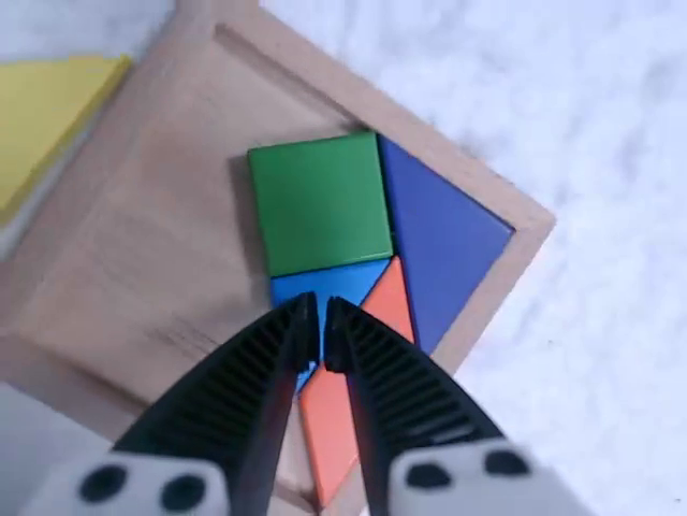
Relative to the camera, the dark blue triangle @ column 439, row 251 sits at a depth of 13.6 centimetres.
The camera's distance to point column 623, row 80 comes out to 14.8 centimetres.
In camera coordinates, point column 266, row 148 has a depth of 13.2 centimetres.
From the dark blue triangle @ column 439, row 251 to point column 266, row 148 it is 5.5 centimetres.
Point column 245, row 310 has a depth from the camera of 14.0 centimetres.
